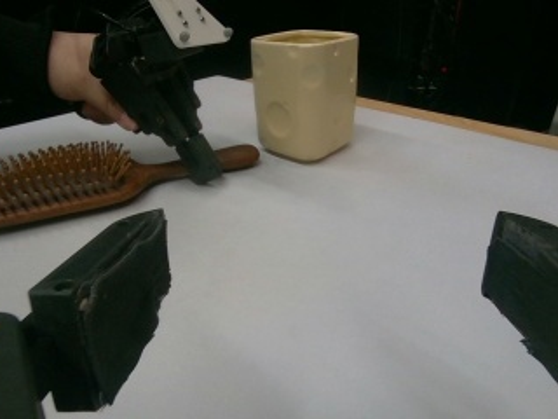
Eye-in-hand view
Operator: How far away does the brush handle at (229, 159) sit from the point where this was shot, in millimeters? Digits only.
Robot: 355
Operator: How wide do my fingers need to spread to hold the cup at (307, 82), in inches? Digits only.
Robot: 3.8
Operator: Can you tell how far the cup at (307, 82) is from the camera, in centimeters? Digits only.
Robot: 32.4
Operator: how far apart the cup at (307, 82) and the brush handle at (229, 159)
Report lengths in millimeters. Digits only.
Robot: 100
